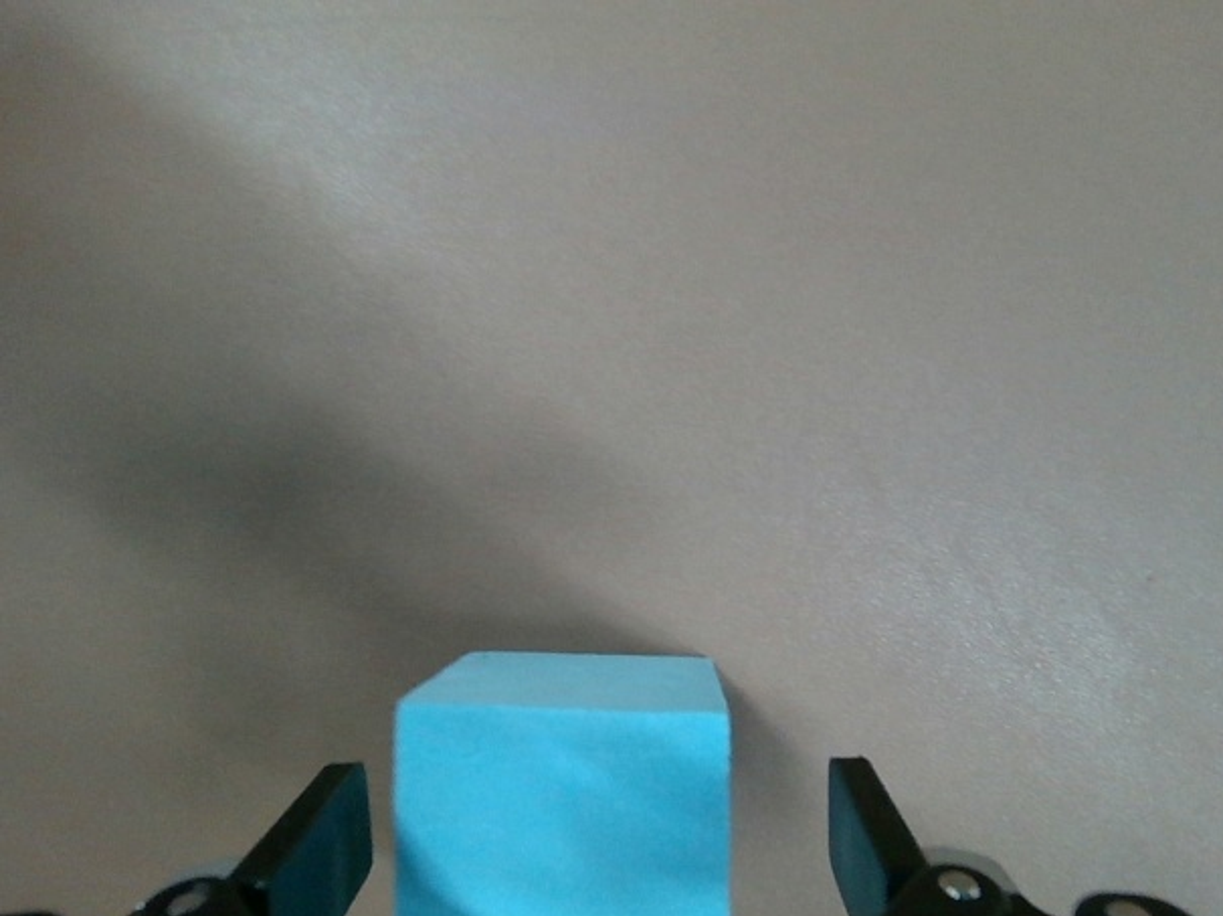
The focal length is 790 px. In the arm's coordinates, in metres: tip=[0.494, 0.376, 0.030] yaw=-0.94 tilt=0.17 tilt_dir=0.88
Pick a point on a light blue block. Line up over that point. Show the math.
Light blue block: at (562, 811)
Where the gripper would land: (600, 773)
Gap right in the image ≈ -0.003 m
Gap up in the image ≈ 0.002 m
Image right, in the arm's axes = (cos(yaw), sin(yaw)) = (cos(-0.94), sin(-0.94)) = (0.590, -0.808)
Image up, in the arm's axes = (-sin(yaw), cos(yaw)) = (0.808, 0.590)
Move = gap right * image right + gap up * image up = -0.003 * (0.590, -0.808) + 0.002 * (0.808, 0.590) = (0.000, 0.004) m
Goal = tip + move = (0.494, 0.376) + (0.000, 0.004) = (0.494, 0.380) m
Distance to move = sqrt(0.000^2 + 0.004^2) = 0.004 m
Lined up to begin with (within 0.02 m)? 0.004 < 0.02, so yes
